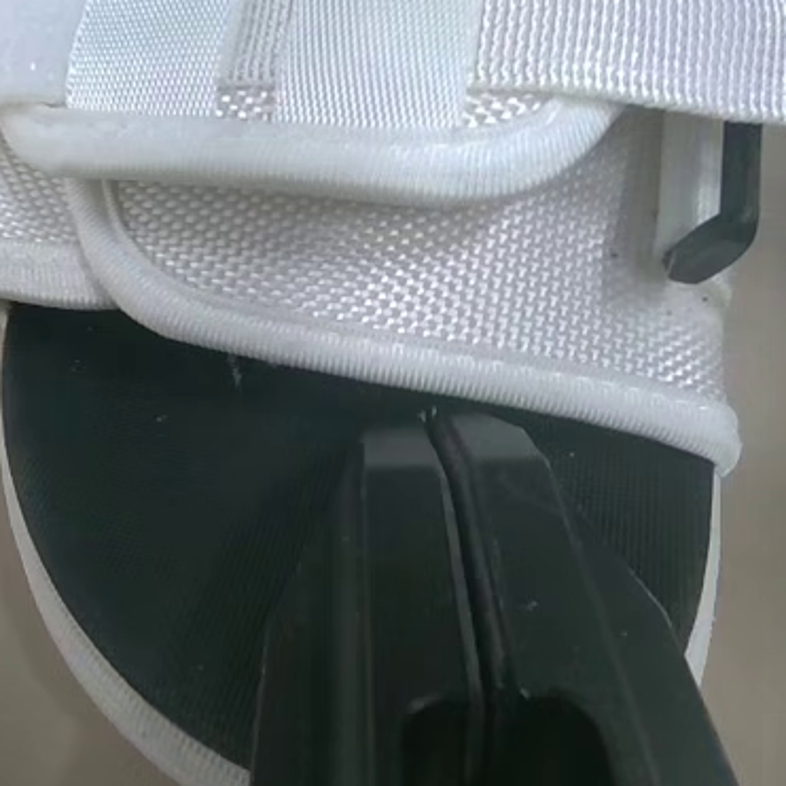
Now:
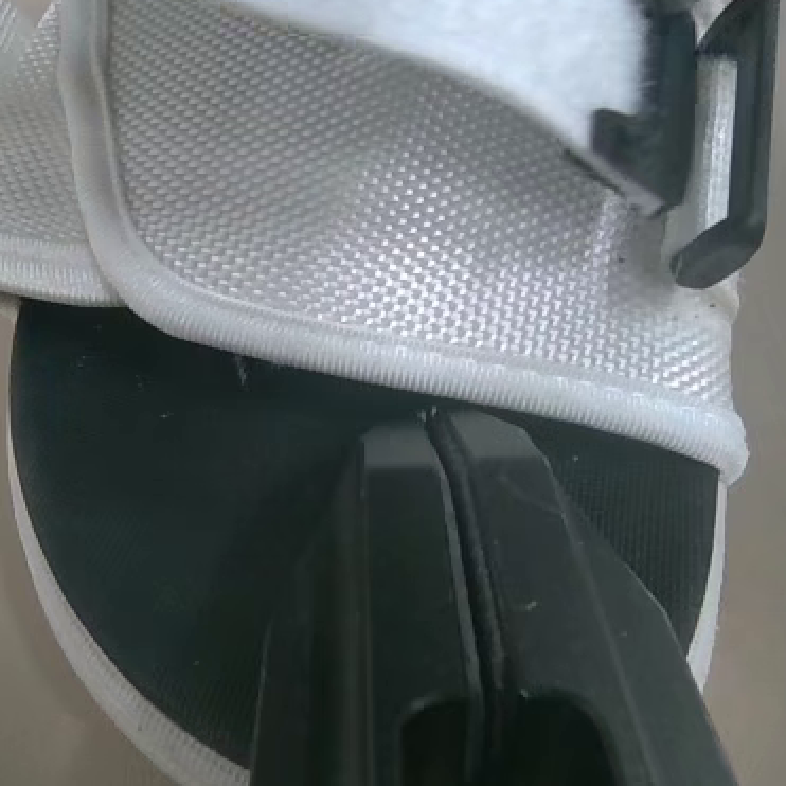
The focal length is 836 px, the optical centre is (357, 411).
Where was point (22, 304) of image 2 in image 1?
[12, 308]
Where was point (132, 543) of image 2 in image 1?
[124, 544]
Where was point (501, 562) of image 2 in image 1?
on the gripper
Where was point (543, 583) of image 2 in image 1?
on the gripper
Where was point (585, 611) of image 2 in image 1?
on the gripper
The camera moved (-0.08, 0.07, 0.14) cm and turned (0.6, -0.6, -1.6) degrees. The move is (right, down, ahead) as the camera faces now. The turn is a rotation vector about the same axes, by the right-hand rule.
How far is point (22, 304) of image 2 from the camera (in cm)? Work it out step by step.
Same point in image 1: (12, 308)
Lens distortion: small
Without the rotation = (12, 308) rotated by (-0.6, 0.6, 1.6) degrees = (26, 308)
Parallax in x = 26 - 22 = 4 px, too small to triangulate
Estimated depth: about 11.5 cm
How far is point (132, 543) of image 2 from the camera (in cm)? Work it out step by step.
Same point in image 1: (124, 544)
Lens distortion: small
Without the rotation = (124, 544) rotated by (-0.6, 0.6, 1.6) degrees = (129, 546)
Parallax in x = 129 - 132 = -3 px, too small to triangulate
Estimated depth: about 9.8 cm
